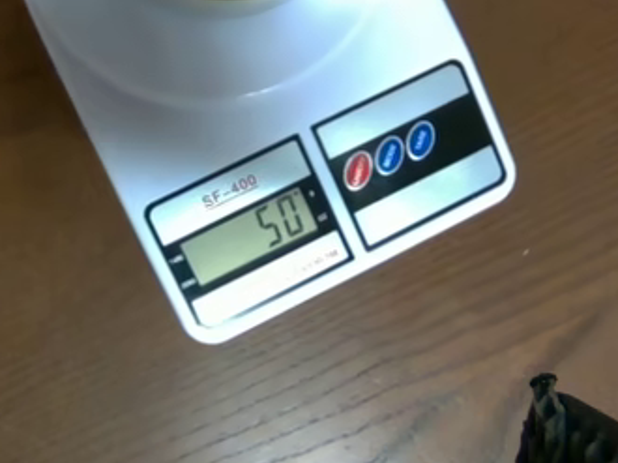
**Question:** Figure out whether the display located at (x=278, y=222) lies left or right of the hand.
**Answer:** Right.

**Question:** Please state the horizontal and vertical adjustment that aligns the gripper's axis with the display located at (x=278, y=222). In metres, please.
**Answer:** 0.01 metres right, 0.04 metres down.

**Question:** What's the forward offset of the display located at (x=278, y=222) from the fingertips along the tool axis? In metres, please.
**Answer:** 0.14 metres.

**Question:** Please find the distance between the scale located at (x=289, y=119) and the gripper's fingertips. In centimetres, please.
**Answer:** 16 centimetres.

